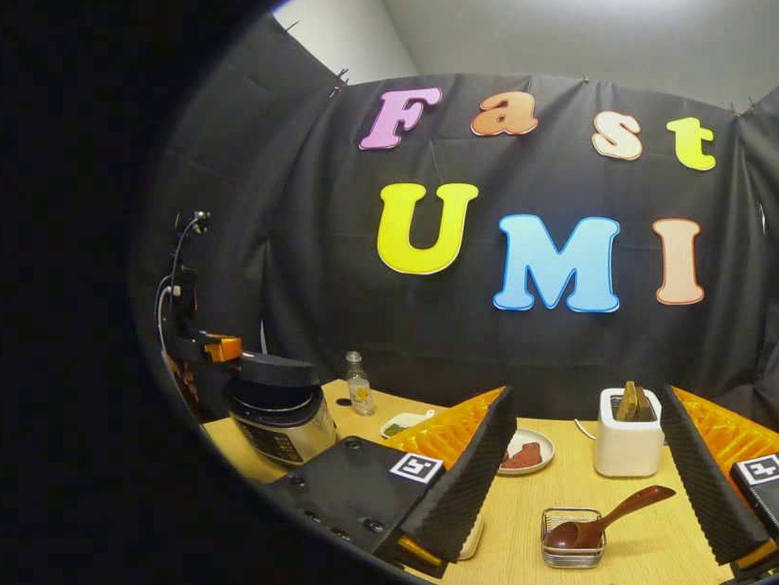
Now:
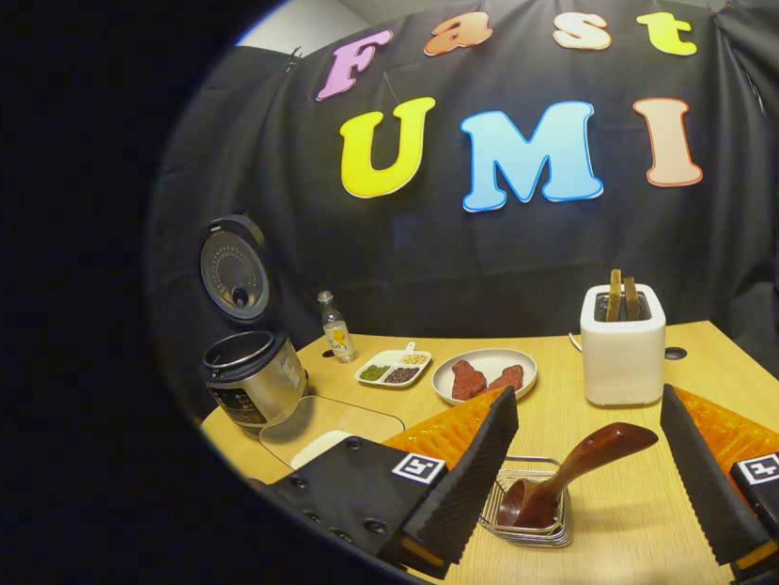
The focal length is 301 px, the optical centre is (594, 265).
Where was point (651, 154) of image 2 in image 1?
[663, 274]
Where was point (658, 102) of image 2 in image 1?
[674, 222]
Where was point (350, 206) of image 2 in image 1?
[383, 273]
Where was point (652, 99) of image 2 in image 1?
[670, 219]
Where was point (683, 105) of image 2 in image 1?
[696, 227]
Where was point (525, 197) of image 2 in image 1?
[551, 304]
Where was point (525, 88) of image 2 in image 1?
[561, 194]
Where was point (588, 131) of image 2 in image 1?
[612, 249]
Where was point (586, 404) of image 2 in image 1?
[596, 475]
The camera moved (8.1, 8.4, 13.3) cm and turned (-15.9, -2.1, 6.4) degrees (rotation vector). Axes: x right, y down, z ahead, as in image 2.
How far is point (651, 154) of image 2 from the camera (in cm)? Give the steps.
In image 1: (663, 274)
Lens distortion: too large to triangulate
Depth ≈ 75.1 cm
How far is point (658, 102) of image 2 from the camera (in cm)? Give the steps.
In image 1: (674, 222)
Lens distortion: too large to triangulate
Depth ≈ 72.9 cm
